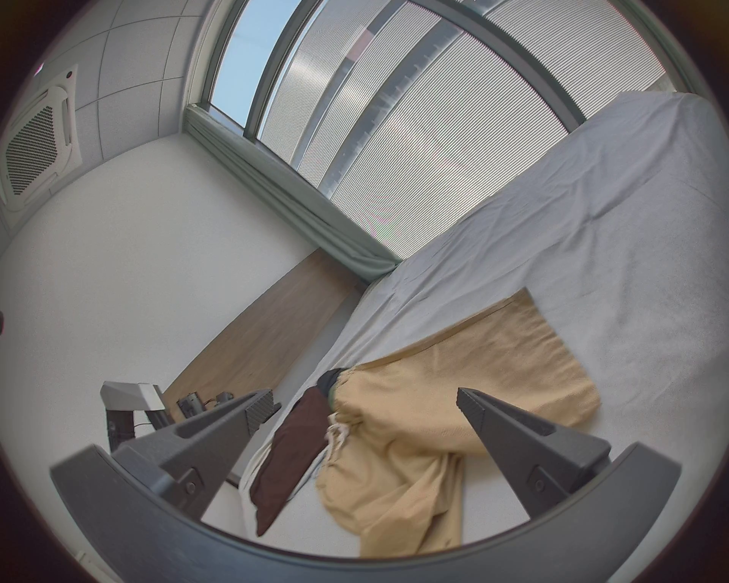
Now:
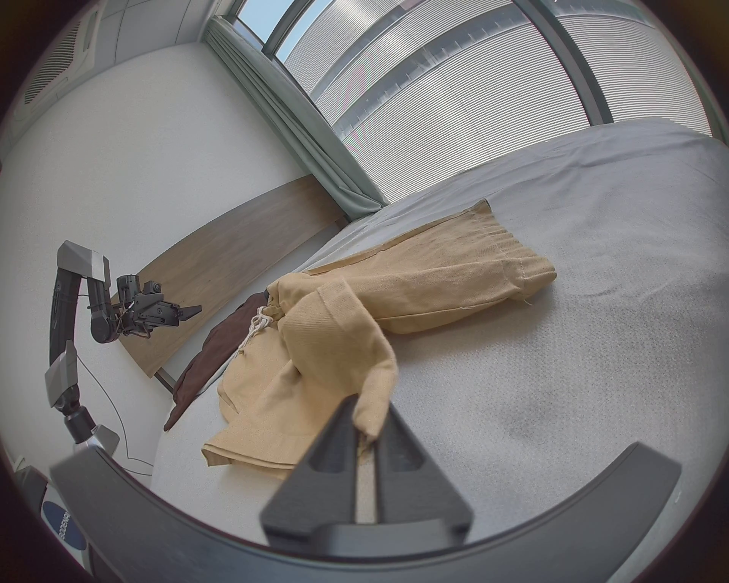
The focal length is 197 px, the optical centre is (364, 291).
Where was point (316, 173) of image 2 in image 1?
[324, 246]
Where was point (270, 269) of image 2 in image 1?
[306, 350]
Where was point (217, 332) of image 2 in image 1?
[285, 437]
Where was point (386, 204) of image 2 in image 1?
[399, 261]
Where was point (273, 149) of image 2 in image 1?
[279, 231]
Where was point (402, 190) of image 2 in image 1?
[410, 243]
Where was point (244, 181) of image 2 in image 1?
[260, 269]
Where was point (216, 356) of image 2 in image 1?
[295, 463]
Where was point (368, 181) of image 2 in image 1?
[376, 243]
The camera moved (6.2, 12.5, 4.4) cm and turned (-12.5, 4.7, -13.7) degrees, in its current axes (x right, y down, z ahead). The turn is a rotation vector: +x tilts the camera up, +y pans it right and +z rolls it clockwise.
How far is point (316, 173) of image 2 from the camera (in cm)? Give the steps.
Match in image 1: (324, 246)
Lens distortion: too large to triangulate
Estimated depth ~ 115.1 cm
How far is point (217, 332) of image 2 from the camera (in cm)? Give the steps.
Match in image 1: (285, 437)
Lens distortion: too large to triangulate
Estimated depth ~ 45.4 cm
